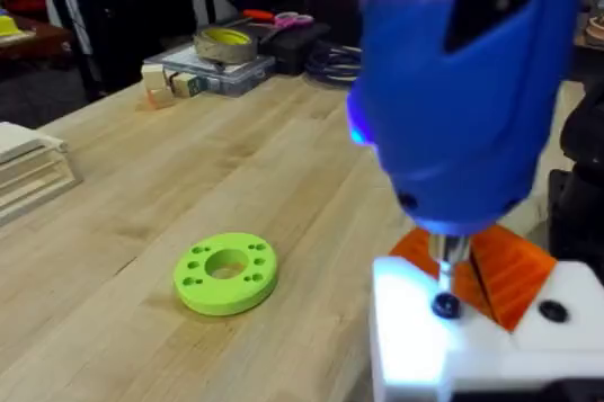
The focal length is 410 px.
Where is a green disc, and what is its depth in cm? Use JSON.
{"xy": [223, 276], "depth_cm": 37.6}
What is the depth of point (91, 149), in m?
0.548
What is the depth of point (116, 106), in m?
0.654
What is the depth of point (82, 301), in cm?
35.1
